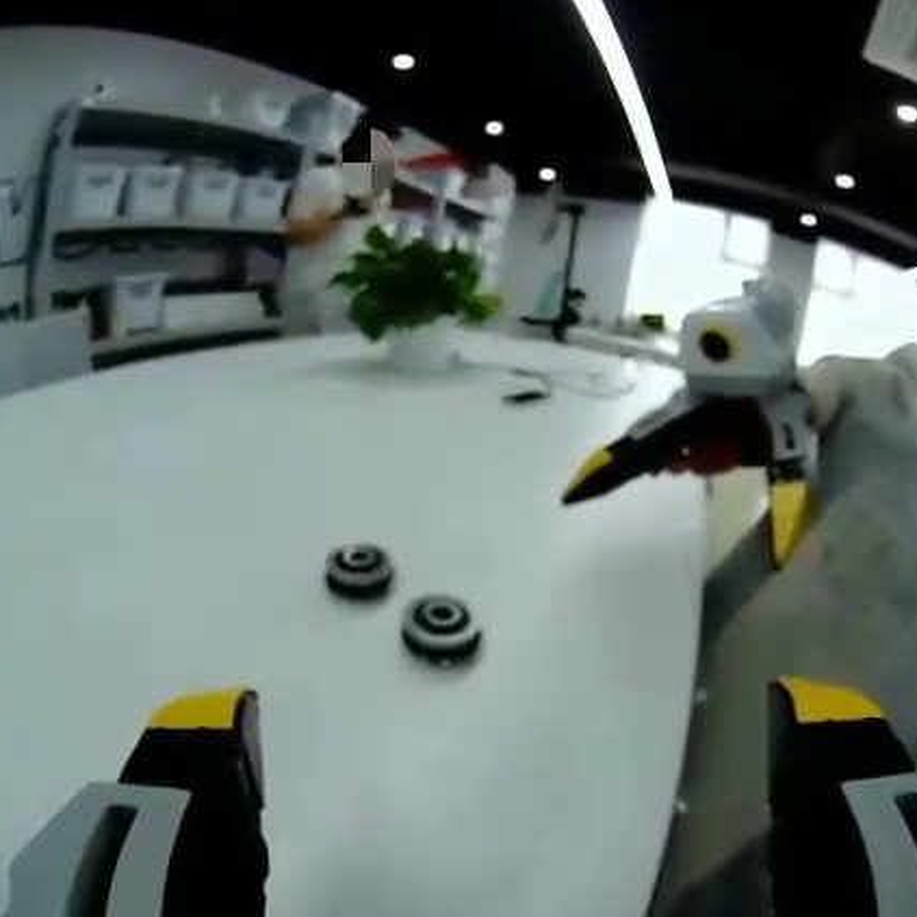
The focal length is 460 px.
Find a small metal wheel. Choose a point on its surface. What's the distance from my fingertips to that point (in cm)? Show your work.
Where the fingertips would meet: at (522, 694), depth ≈ 11.6 cm
Small metal wheel: at (443, 634), depth ≈ 22.6 cm
Ahead = object depth - fingertip depth = 22.6 - 11.6 = 11.0 cm
Right of the fingertips ≈ -3.7 cm
Down from the fingertips ≈ 2.2 cm
Straight-line distance = √(ahead² + right² + down²) = √(11.0² + (-3.7)² + 2.2²) = 11.8 cm
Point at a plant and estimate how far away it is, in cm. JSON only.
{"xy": [404, 282], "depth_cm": 83.0}
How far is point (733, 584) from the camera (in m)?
0.34
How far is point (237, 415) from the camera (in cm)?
54.4
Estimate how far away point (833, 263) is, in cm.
395.7
